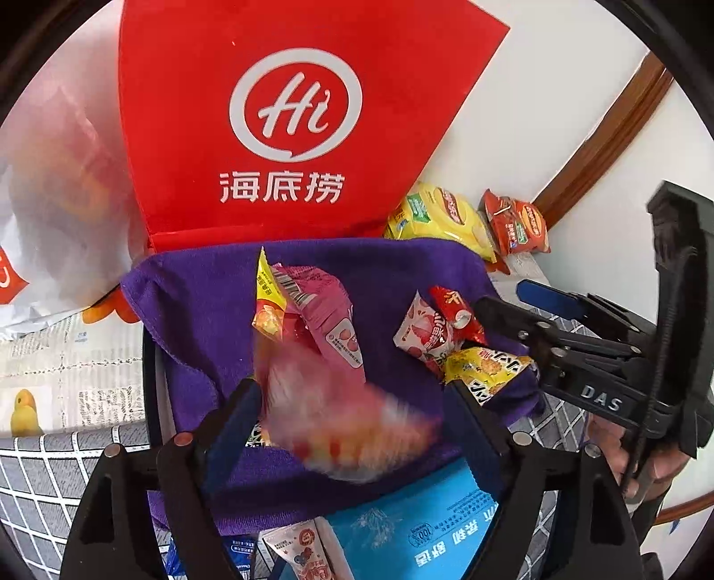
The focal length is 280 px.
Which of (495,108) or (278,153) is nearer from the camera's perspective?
(278,153)

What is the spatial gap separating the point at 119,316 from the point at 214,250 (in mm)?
110

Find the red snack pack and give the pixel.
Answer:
(456, 307)

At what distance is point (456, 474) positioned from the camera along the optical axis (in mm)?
144

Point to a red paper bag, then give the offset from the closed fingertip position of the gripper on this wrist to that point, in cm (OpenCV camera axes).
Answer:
(289, 134), offset (-4.1, -14.9, 1.8)

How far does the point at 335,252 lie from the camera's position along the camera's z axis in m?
0.25

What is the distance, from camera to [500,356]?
0.687ft

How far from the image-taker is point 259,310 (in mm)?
170

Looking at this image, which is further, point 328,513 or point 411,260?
point 411,260

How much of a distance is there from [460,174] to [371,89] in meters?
0.30

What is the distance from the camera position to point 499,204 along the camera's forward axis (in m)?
0.41

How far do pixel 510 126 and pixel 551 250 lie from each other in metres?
0.35

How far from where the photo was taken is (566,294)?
6.15 inches

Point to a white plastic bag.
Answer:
(54, 201)

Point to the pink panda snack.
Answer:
(340, 411)

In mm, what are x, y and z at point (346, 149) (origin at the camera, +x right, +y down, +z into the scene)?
(-5, -115, 171)

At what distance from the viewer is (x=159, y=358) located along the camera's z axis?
0.16 meters

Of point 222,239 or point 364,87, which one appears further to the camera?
point 222,239

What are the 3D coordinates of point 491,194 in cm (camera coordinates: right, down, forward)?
(25.1, -21.1, 42.0)

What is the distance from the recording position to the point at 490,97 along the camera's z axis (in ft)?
0.79

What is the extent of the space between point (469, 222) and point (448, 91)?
23.6 cm
